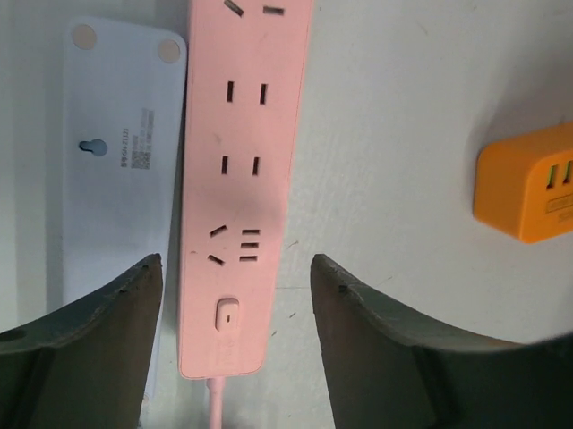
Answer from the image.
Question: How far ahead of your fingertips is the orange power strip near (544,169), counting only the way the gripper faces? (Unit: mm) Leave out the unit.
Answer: 53

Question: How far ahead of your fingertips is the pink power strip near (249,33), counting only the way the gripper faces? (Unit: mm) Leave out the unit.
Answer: 56

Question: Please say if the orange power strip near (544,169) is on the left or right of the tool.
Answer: right

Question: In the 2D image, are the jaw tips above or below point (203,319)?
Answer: above

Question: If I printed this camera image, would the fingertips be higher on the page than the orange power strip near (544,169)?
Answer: no

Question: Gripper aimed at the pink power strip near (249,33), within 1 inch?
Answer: no

